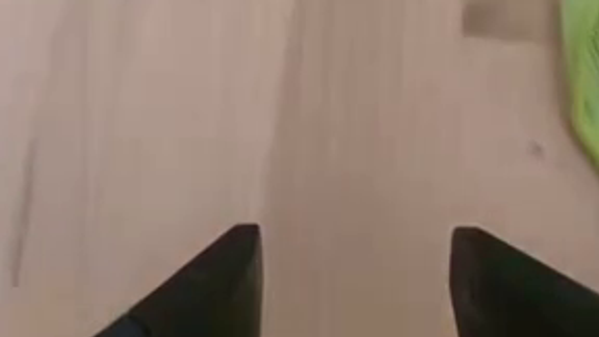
Based on this photo, what's the distance between the surface at (466, 5) and the surface at (217, 321) in inches? Round it.

5

Estimate the distance between the camera and the surface at (244, 23). Answer in inches. Round it.

7

Depth to the surface at (169, 23), please. Answer in inches. Round it.

7

Say the depth of the surface at (215, 234). Answer in inches. Round it.

7

Along the viewing direction, how far away is the surface at (277, 63) in inches? Round it.

7

What's the camera's distance to the surface at (466, 5) in inches? Round it.

7

Say whether the surface at (573, 165) is located less than 3.1 inches from the camera that shot this. (yes/no)

no

